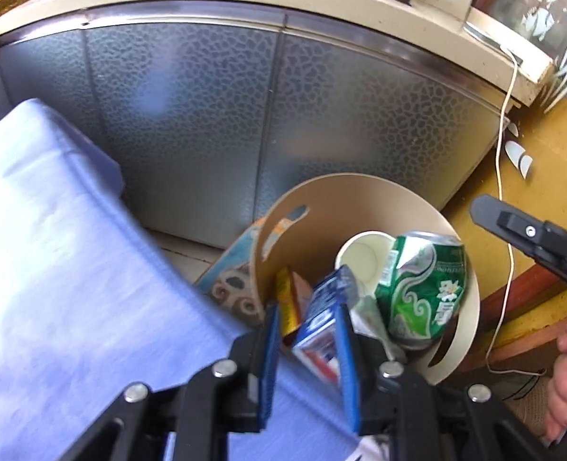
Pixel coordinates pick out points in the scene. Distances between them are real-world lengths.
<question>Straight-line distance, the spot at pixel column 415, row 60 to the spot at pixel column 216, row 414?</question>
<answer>around 43.1 cm</answer>
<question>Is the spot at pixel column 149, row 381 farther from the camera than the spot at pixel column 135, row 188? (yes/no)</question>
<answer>no</answer>
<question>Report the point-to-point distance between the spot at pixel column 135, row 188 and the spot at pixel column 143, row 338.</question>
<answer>around 66.5 cm</answer>
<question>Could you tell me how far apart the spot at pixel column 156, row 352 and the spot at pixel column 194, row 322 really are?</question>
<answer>around 2.7 cm</answer>
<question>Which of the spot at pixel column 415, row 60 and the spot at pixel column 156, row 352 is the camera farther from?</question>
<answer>the spot at pixel column 415, row 60</answer>
